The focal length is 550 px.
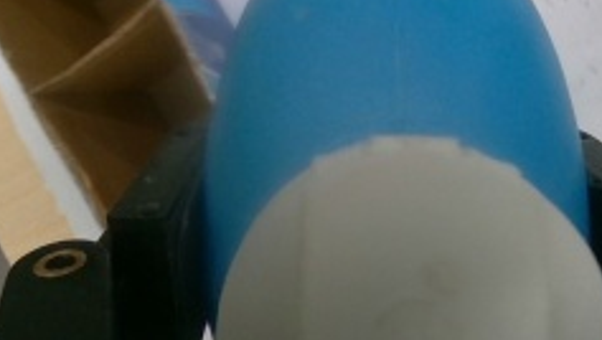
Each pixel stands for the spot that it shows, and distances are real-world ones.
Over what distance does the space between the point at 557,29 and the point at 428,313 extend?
1.429 feet

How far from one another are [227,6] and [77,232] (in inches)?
9.71

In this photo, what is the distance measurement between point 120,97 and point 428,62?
0.387 metres

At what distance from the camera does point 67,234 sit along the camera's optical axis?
0.532m

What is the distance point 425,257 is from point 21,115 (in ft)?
1.750

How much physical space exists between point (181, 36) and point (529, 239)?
0.910 ft

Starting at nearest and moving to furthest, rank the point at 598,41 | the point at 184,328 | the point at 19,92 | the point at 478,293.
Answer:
the point at 478,293, the point at 184,328, the point at 598,41, the point at 19,92

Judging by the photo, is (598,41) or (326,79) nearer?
(326,79)

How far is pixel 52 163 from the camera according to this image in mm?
511

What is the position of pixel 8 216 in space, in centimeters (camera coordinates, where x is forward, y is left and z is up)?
(54.2, 27.9, -4.4)

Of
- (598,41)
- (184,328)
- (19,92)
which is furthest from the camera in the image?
(19,92)

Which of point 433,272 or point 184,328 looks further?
point 184,328

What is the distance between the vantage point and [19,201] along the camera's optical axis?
53.8cm

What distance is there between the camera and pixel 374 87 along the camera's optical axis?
0.065 m

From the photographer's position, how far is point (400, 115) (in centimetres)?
6.3

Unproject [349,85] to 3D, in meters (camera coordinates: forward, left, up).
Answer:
(0.067, -0.006, 0.010)

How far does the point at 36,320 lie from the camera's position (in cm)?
6.3

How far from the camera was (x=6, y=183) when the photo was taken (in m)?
0.538

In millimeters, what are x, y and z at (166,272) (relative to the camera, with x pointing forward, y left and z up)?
(75, 18, -13)

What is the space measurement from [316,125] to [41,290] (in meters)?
0.038

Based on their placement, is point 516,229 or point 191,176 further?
point 191,176

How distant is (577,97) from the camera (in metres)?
0.429

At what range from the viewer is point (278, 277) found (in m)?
0.059
